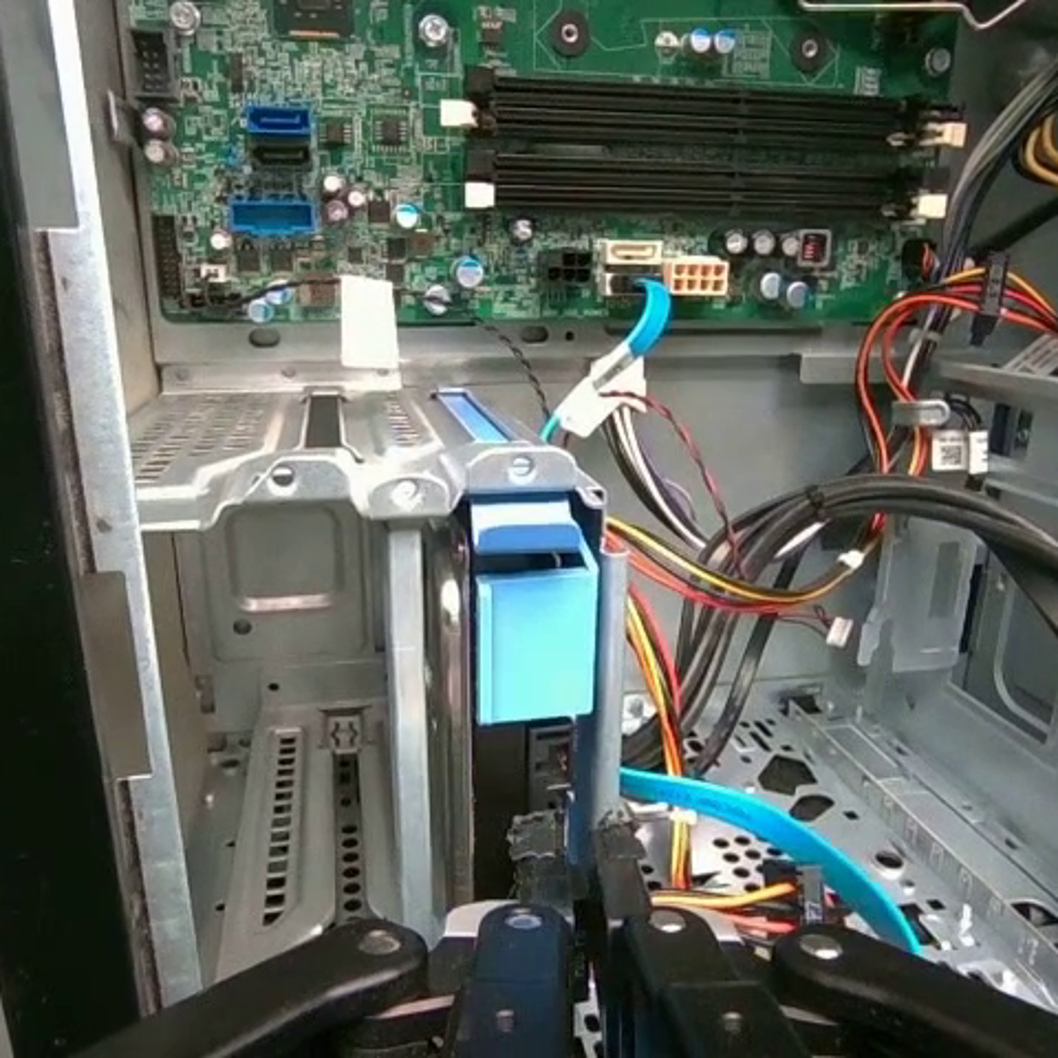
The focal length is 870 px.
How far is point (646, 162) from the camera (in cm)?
25.8
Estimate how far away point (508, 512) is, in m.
0.14
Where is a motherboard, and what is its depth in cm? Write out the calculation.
Location: (510, 159)
Edge pixels: (137, 164), (946, 164)
Size in pixels = 946 - 137 = 809 px
True size ≈ 23.9 cm
Distance = focal length · true size / size in pixels = 870 · 23.9 / 809 = 25.7 cm
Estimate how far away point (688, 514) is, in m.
0.28
